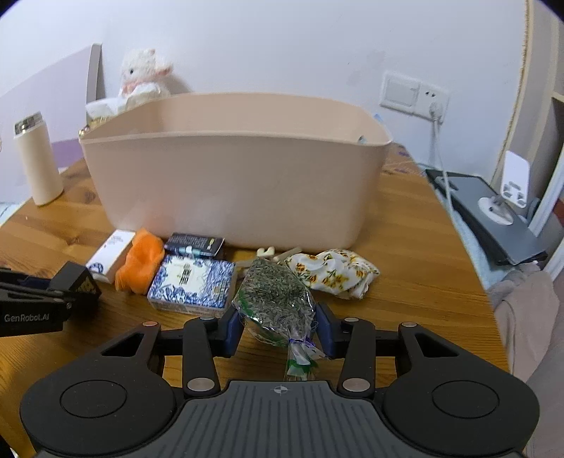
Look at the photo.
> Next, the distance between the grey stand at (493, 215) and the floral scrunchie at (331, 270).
around 19.1 inches
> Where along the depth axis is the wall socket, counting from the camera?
around 19.4 inches
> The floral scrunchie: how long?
around 3.0 inches
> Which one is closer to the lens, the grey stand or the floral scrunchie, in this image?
the floral scrunchie
